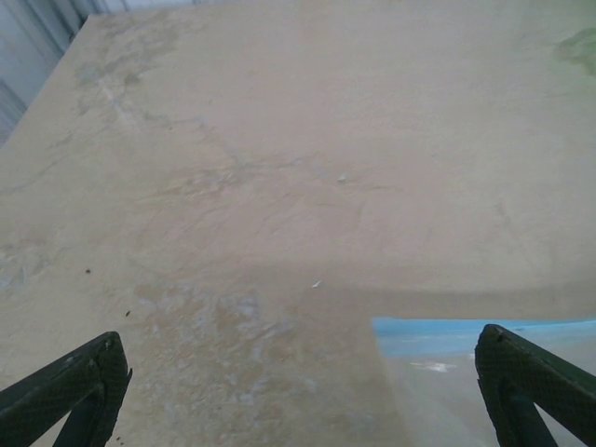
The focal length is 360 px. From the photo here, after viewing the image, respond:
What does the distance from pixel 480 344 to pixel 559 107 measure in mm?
238

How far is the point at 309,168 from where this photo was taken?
0.24 metres

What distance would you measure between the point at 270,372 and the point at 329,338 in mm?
33

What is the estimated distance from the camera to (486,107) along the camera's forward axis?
0.847ft

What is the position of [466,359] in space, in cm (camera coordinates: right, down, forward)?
(8.0, 6.4, 16.7)

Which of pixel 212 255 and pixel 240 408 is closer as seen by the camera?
pixel 240 408

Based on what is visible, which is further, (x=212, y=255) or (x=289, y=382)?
(x=212, y=255)

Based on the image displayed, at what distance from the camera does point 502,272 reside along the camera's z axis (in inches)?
7.41

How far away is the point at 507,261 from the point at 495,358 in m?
0.13

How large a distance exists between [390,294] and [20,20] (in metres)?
0.47

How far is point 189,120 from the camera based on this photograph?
28.7 cm

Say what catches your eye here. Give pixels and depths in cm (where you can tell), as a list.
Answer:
- zipper (474, 335)
- bag (447, 400): 15.8 cm

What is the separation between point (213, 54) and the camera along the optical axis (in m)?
0.34

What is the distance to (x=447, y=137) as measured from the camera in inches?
9.69

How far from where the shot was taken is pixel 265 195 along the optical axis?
23.5cm

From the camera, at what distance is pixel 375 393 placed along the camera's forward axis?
0.16 metres

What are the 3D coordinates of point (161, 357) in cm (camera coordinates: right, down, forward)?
(-6.8, 6.9, 18.4)

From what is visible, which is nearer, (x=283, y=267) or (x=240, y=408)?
(x=240, y=408)
